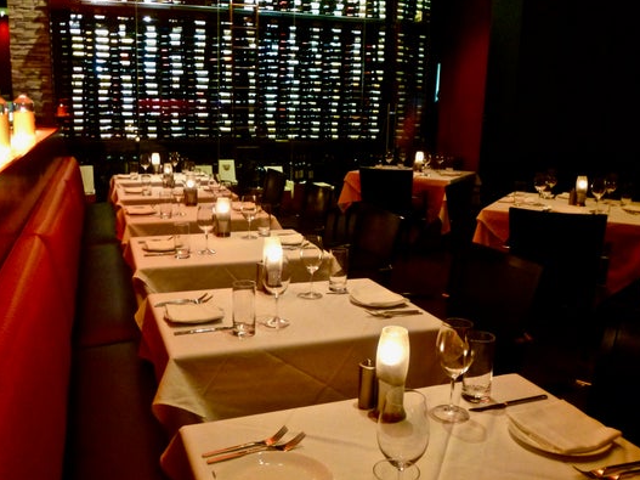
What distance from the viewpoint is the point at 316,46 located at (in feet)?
28.9

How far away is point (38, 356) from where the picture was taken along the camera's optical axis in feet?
5.67

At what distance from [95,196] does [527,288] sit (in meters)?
6.69

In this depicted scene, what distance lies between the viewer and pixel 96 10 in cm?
775

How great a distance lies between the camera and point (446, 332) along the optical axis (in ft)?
5.16

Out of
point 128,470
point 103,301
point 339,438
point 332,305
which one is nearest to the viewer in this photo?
point 339,438

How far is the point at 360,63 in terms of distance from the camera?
9039mm

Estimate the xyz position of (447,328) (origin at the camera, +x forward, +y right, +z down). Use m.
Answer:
(1.58, 0.31, 0.22)

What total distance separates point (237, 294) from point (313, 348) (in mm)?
288

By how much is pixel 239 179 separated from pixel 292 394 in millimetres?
5714

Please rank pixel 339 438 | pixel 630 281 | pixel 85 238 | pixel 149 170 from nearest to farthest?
pixel 339 438, pixel 630 281, pixel 85 238, pixel 149 170

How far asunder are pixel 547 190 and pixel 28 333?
4.44m

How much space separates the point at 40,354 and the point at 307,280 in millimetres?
1552

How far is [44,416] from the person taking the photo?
5.27 feet

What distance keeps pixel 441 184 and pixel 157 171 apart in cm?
284

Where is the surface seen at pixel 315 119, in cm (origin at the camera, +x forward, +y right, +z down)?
(906, -7, -168)

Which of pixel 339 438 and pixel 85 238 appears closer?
pixel 339 438

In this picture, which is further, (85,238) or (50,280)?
(85,238)

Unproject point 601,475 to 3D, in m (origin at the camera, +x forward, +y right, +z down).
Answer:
(1.30, 0.57, 0.47)

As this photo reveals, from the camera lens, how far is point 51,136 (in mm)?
5576

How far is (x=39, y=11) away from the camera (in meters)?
7.20

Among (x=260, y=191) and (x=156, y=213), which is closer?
(x=156, y=213)

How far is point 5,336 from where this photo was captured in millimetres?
1557
